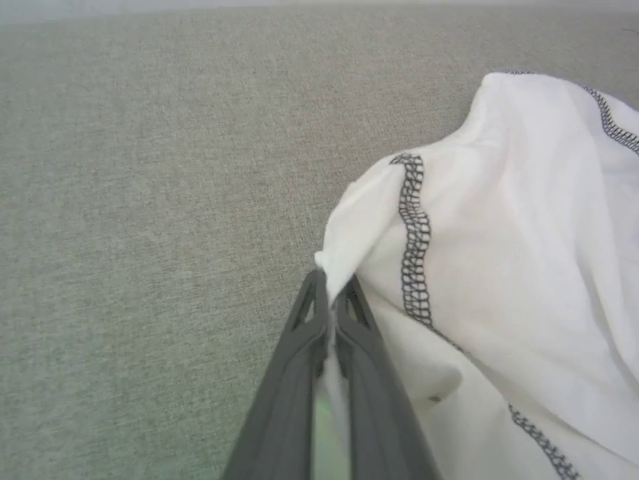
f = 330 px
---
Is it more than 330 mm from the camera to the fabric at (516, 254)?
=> No.
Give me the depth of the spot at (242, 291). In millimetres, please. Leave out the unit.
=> 135
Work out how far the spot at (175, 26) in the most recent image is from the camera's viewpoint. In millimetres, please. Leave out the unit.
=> 222
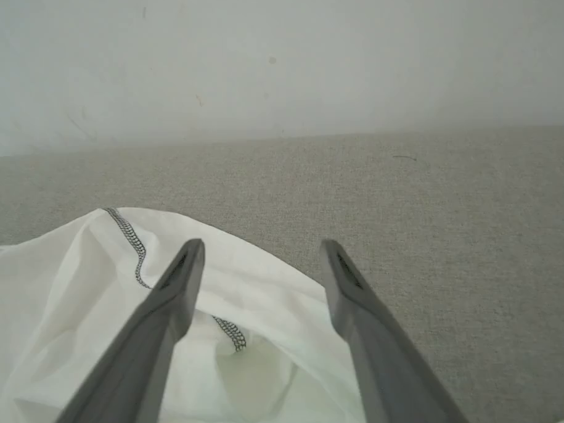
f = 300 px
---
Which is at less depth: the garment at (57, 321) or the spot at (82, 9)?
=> garment at (57, 321)
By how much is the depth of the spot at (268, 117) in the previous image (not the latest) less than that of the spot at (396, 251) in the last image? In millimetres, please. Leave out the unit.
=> 45
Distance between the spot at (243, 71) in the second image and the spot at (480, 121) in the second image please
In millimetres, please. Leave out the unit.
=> 333
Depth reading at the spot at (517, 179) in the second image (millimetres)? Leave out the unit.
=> 264
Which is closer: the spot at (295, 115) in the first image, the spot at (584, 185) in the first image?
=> spot at (584, 185) in the first image
